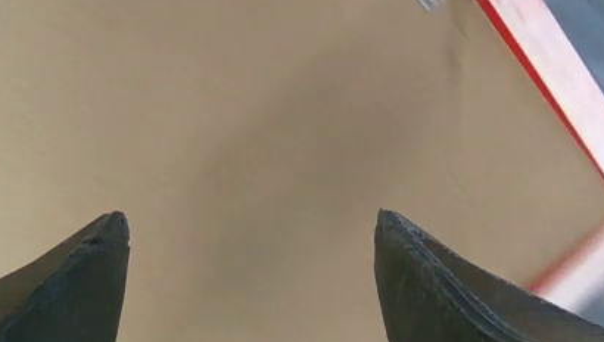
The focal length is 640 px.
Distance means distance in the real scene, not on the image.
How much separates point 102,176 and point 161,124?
0.083 ft

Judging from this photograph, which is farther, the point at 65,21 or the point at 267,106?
the point at 267,106

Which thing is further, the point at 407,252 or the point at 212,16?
the point at 212,16

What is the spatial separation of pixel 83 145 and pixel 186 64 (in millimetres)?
42

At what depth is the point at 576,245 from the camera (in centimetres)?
26.1

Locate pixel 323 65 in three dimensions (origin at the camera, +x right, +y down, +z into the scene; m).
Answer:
(0.007, -0.036, 0.215)

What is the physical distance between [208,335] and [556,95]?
6.01 inches

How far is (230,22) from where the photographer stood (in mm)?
203

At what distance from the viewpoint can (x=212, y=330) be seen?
225mm

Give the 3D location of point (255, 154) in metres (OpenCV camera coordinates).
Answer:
(-0.016, -0.006, 0.215)

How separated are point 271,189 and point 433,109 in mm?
65

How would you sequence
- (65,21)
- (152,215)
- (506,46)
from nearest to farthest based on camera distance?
(65,21)
(152,215)
(506,46)

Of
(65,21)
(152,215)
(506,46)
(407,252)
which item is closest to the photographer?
(407,252)

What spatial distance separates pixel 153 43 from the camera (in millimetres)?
198

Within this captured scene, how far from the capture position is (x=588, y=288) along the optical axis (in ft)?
0.871

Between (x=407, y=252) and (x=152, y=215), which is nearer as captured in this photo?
(x=407, y=252)

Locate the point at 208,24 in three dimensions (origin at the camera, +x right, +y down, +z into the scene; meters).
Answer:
(-0.030, -0.047, 0.201)

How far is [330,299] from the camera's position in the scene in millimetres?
235

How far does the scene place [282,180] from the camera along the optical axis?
0.721ft

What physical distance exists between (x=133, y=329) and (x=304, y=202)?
7.3 cm

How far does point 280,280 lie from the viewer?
0.748ft

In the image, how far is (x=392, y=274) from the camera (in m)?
0.132

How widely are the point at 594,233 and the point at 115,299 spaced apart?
200 mm
